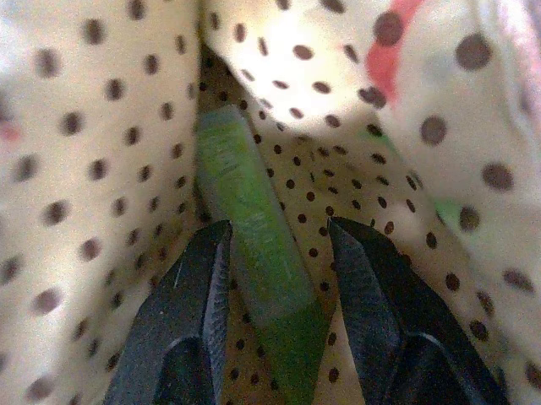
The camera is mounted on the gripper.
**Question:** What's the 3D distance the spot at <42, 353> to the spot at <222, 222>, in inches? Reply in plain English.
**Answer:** The segment joining the spot at <42, 353> and the spot at <222, 222> has a length of 1.8 in.

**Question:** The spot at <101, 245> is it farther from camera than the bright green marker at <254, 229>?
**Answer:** no

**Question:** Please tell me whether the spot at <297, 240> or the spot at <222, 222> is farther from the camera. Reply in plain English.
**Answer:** Of the pair the spot at <297, 240> and the spot at <222, 222>, the one farther out is the spot at <297, 240>.

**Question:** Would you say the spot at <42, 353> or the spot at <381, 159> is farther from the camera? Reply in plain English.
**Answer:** Between the spot at <381, 159> and the spot at <42, 353>, the one that lies farther from the camera is the spot at <381, 159>.

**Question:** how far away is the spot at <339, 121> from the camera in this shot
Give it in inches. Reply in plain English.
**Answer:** Along the camera's viewing axis, the spot at <339, 121> is 3.3 in out.

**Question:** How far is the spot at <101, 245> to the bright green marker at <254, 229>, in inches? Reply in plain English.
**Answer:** Taking depth into account, the spot at <101, 245> and the bright green marker at <254, 229> are 2.1 in apart.

